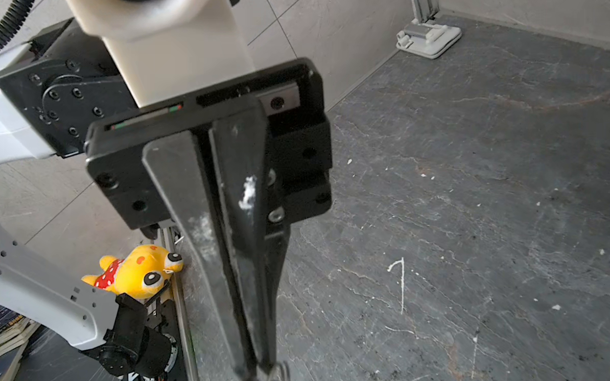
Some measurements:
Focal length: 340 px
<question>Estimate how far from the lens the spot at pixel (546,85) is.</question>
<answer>514 mm.</answer>
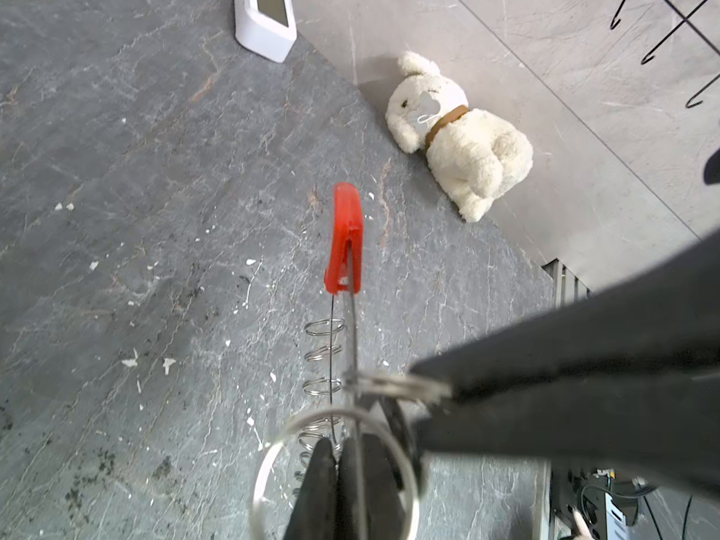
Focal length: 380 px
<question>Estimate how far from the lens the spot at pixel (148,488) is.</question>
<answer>246 mm.</answer>
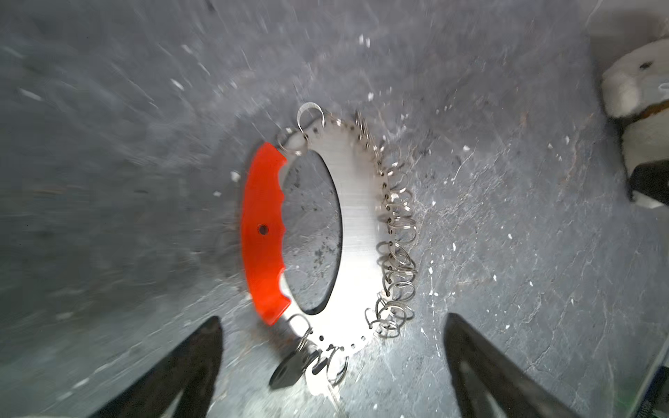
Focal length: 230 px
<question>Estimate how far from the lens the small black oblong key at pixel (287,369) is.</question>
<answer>157 mm.</answer>
